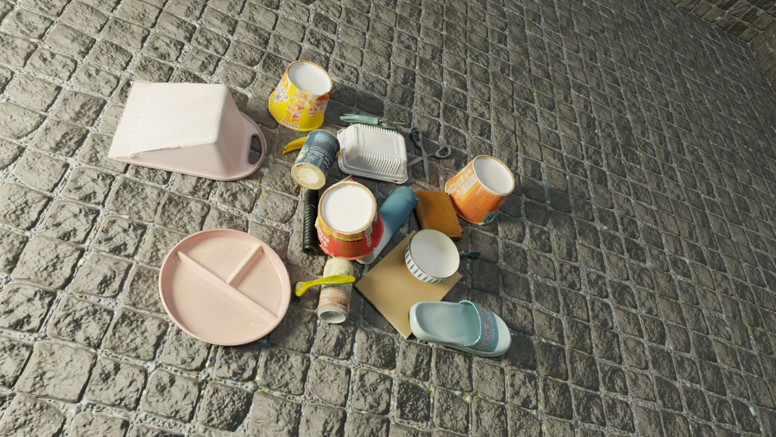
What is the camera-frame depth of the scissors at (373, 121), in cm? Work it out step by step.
Edges: (339, 116), (405, 126)
Real size across the line of sight: about 15.9 cm
Size in the image = sqrt((405 - 339)^2 + (126 - 116)^2) = 67 px
Focal length: about 560 px
Distance = focal length * real size / size in the image = 560 * 15.9 / 67 = 132.9 cm
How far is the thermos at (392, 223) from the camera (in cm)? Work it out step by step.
Edges: (410, 188), (356, 260)
Real size across the line of sight: about 19.6 cm
Size in the image = sqrt((410 - 356)^2 + (260 - 188)^2) = 90 px
Distance = focal length * real size / size in the image = 560 * 19.6 / 90 = 122.0 cm
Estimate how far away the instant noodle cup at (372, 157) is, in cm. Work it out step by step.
Edges: (337, 158), (407, 158)
Real size across the line of sight: about 16.4 cm
Size in the image = 407 - 337 = 70 px
Distance = focal length * real size / size in the image = 560 * 16.4 / 70 = 131.2 cm
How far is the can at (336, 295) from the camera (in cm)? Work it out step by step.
Edges: (341, 258), (331, 323)
Real size across the line of sight: about 12.6 cm
Size in the image = sqrt((341 - 331)^2 + (323 - 258)^2) = 66 px
Distance = focal length * real size / size in the image = 560 * 12.6 / 66 = 106.9 cm
